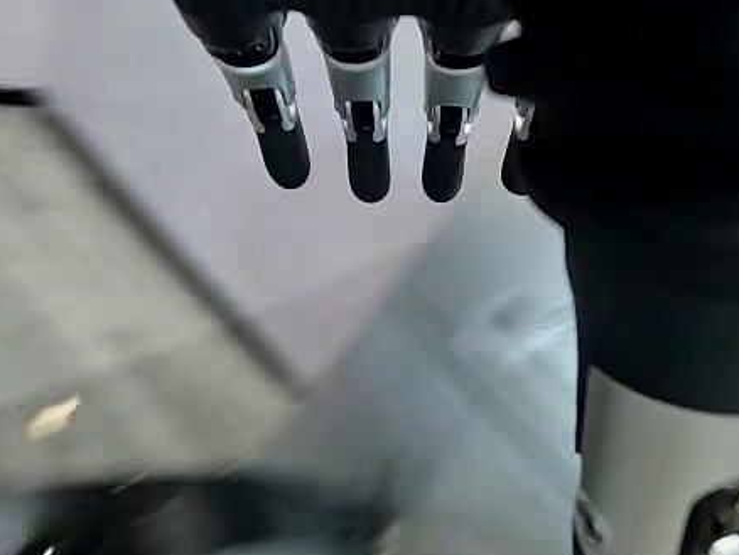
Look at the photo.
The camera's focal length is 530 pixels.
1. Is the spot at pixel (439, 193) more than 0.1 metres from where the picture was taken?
yes
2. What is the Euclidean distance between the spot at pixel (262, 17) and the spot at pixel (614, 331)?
My estimate is 0.074 metres.
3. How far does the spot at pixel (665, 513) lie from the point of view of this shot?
Estimated at 0.070 metres.
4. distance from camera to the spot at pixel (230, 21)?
Maybe 0.090 metres.
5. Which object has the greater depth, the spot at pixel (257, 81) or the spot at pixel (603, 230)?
My answer is the spot at pixel (257, 81).
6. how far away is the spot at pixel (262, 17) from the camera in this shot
Roughly 0.089 metres.
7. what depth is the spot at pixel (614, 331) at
0.072 metres or so.
